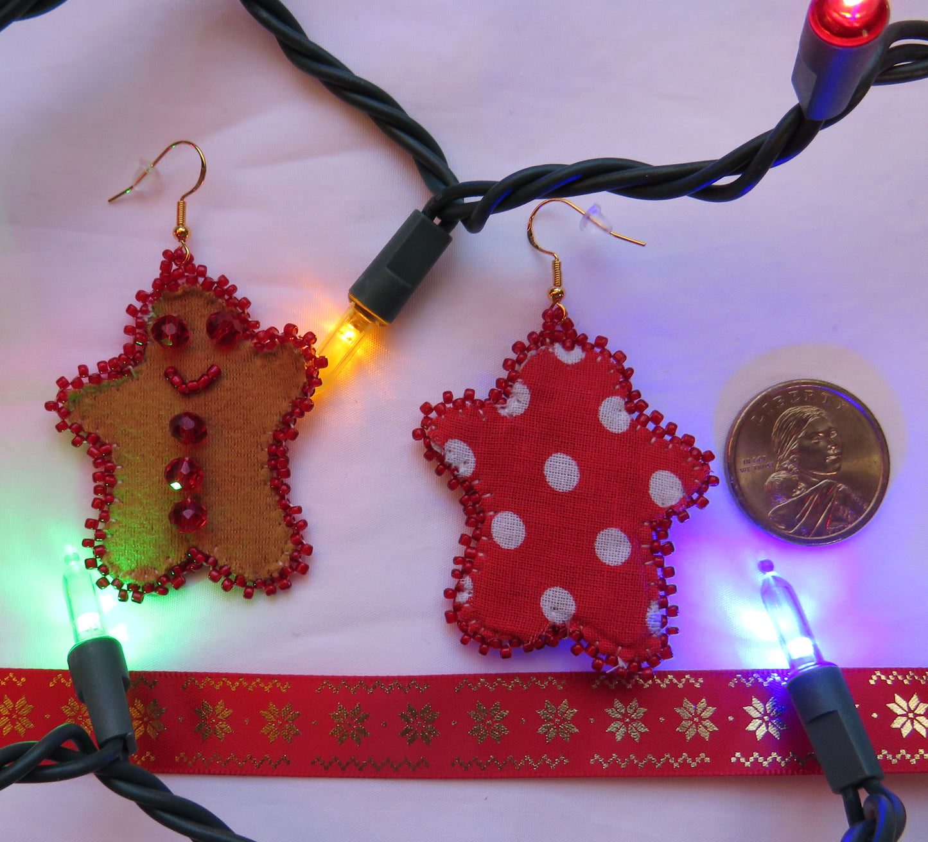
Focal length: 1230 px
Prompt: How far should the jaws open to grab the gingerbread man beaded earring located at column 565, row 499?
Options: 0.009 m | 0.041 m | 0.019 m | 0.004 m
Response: 0.041 m

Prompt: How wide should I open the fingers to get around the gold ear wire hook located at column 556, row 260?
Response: 0.019 m

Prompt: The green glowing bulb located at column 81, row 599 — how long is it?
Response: 0.015 m

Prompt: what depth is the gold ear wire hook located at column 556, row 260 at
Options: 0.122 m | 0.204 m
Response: 0.204 m

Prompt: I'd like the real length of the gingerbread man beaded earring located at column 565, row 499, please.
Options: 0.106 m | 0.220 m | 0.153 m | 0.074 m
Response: 0.074 m

